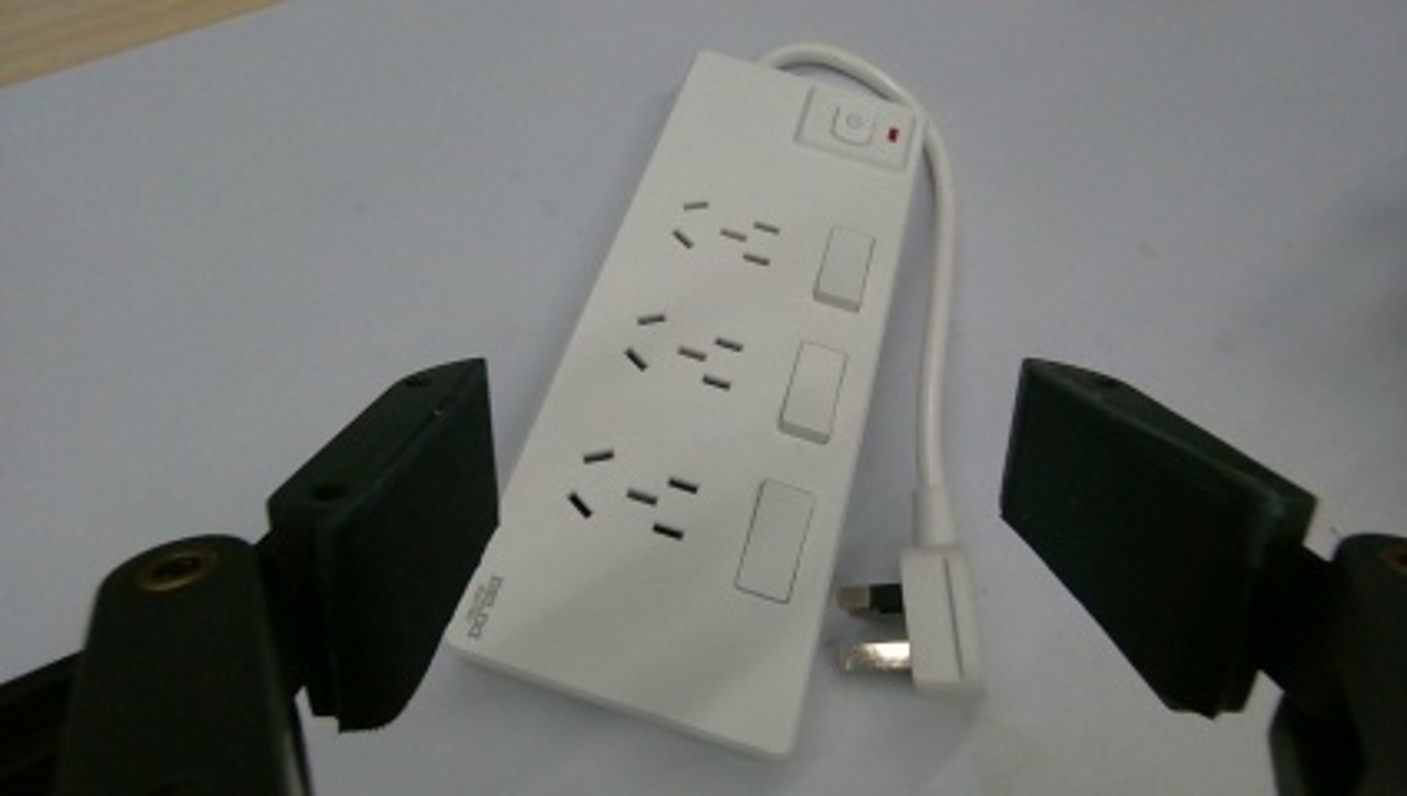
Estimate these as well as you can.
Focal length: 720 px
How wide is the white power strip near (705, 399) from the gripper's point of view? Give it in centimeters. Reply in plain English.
The real-world width of the white power strip near (705, 399) is close to 8.4 cm.
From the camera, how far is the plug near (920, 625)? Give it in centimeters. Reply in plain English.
The distance between the lens and the plug near (920, 625) is 16.7 cm.
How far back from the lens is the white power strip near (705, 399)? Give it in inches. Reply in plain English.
The white power strip near (705, 399) appears at a camera distance of 7.7 in.
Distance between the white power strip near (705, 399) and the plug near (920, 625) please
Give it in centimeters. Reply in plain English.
The estimated distance from the plug near (920, 625) to the white power strip near (705, 399) is 7.8 cm.
